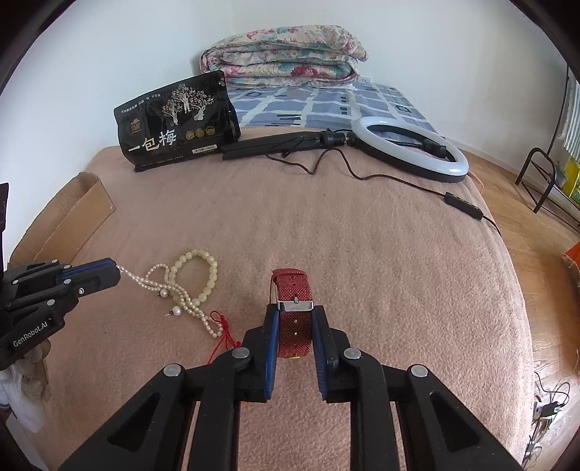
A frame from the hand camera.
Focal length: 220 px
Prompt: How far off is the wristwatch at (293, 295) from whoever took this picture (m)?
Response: Maybe 0.121 m.

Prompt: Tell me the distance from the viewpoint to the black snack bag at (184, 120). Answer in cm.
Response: Depth: 30.5 cm.

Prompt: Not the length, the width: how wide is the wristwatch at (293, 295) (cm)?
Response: Around 1.7 cm across.

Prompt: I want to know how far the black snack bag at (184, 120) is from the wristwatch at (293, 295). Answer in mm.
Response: Looks like 363 mm.

